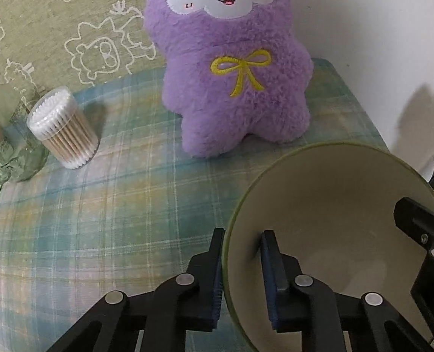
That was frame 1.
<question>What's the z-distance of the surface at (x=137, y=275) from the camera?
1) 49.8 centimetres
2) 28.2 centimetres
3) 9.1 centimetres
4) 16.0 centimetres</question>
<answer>4</answer>
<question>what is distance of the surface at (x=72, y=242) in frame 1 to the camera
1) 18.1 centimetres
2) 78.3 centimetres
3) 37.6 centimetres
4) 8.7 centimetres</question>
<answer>1</answer>
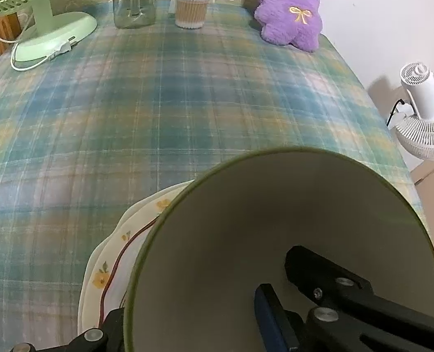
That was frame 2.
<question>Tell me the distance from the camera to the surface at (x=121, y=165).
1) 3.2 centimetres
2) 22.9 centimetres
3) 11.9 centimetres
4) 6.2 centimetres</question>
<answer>2</answer>
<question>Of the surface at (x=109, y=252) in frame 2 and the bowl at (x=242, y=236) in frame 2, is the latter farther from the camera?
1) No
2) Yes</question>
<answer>1</answer>
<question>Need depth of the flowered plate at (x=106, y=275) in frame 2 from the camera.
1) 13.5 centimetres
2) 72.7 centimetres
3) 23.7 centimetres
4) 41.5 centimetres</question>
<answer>1</answer>
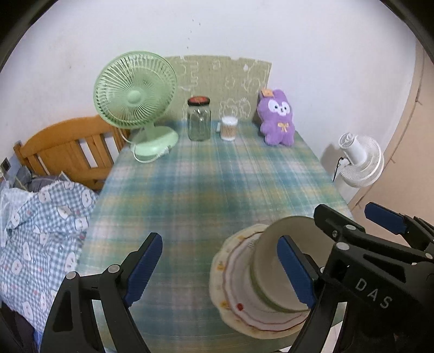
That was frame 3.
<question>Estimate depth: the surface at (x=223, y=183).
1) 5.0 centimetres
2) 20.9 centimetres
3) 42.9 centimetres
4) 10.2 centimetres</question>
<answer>3</answer>
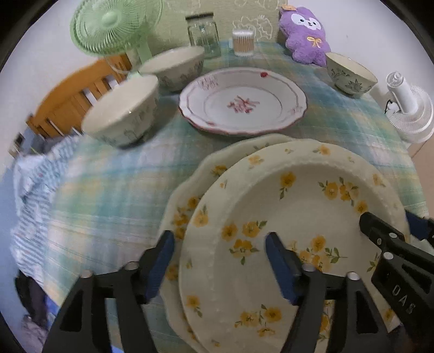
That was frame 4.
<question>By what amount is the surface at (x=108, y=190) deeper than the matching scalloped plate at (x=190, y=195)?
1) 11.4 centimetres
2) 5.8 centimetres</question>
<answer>2</answer>
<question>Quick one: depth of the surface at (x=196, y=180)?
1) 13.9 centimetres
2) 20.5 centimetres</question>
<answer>1</answer>
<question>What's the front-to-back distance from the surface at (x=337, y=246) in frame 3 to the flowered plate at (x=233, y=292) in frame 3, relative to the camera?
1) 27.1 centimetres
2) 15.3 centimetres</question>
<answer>2</answer>
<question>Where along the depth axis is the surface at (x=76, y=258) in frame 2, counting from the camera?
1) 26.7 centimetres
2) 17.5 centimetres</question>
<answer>2</answer>
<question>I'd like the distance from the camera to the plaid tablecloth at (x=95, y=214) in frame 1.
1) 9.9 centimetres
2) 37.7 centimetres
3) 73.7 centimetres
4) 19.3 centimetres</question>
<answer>4</answer>
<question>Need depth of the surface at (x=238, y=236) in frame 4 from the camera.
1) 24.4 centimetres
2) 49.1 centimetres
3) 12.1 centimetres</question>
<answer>3</answer>
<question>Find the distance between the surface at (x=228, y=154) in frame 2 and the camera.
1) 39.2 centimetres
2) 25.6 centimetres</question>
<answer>2</answer>
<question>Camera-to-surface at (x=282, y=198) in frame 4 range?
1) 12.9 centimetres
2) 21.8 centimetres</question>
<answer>1</answer>
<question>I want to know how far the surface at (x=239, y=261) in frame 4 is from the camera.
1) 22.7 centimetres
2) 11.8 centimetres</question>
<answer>2</answer>
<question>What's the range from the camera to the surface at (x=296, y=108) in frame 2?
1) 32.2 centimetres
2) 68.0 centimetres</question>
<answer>1</answer>
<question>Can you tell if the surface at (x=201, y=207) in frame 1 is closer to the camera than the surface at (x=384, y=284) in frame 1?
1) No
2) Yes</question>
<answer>1</answer>
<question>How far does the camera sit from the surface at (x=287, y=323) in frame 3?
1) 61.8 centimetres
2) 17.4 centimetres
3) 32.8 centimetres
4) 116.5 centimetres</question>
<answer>2</answer>
